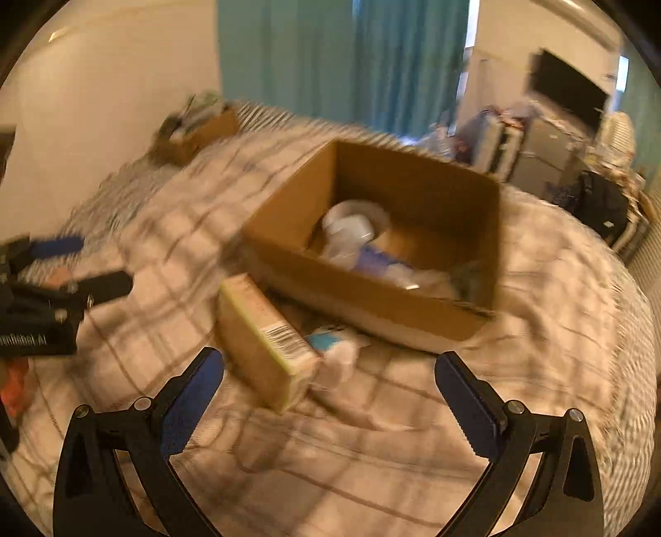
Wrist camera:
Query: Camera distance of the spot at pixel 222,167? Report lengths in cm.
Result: About 35.5 centimetres
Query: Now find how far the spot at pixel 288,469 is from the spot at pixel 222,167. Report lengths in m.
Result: About 0.403 metres
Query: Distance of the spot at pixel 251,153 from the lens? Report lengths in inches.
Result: About 14.3 inches
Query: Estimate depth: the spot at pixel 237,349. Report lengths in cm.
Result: About 20.6 centimetres
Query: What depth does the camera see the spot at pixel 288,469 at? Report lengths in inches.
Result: About 5.5 inches
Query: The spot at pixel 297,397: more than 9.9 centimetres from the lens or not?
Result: Yes
